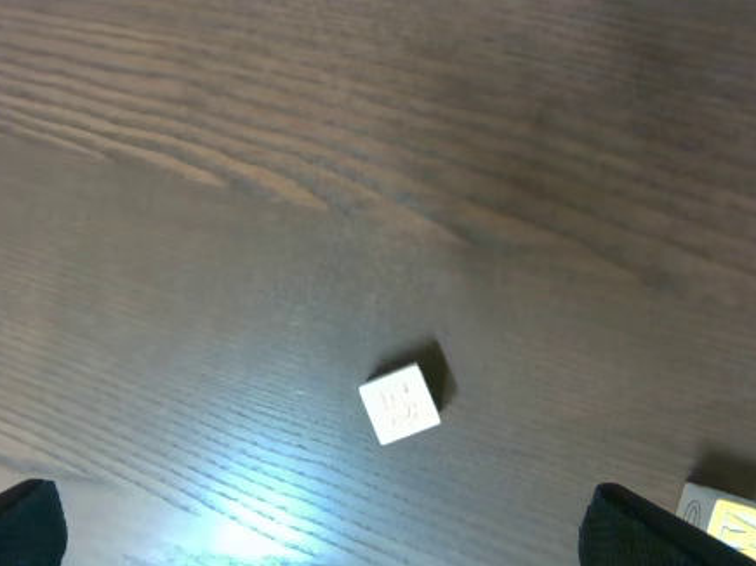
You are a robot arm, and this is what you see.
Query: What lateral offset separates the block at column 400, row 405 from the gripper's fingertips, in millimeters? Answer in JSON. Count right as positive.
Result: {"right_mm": 40}
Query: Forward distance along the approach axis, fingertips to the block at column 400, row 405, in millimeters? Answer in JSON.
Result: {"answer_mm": 152}
